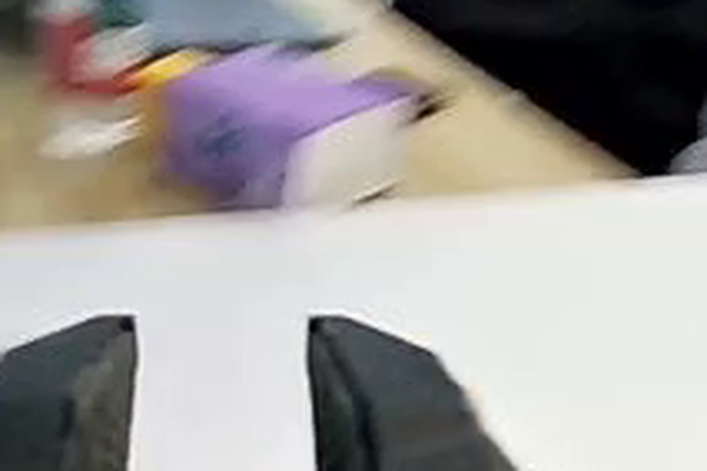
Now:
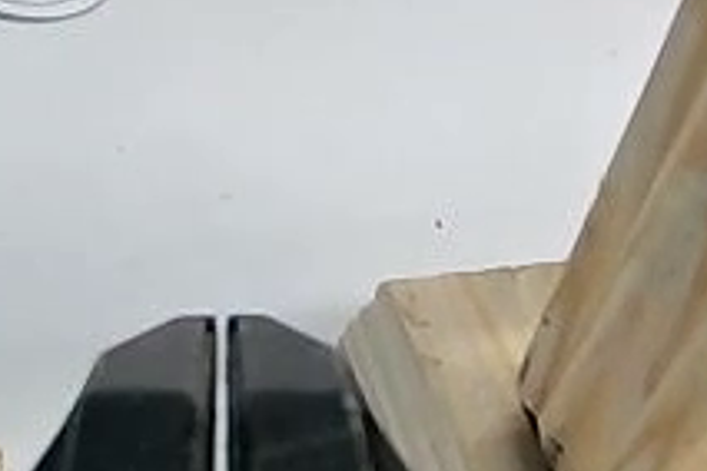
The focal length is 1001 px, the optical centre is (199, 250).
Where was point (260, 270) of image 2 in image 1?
out of view
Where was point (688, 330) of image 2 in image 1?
out of view
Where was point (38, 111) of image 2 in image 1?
out of view
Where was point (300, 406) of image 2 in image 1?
on the gripper
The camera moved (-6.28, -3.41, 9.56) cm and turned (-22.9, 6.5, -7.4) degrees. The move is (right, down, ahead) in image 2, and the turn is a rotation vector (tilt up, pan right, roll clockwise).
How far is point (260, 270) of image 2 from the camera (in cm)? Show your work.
Same point in image 1: out of view, so can't triangulate
Estimated depth ≈ 24.6 cm
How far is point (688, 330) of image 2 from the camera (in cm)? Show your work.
Same point in image 1: out of view, so can't triangulate
Estimated depth ≈ 14.6 cm
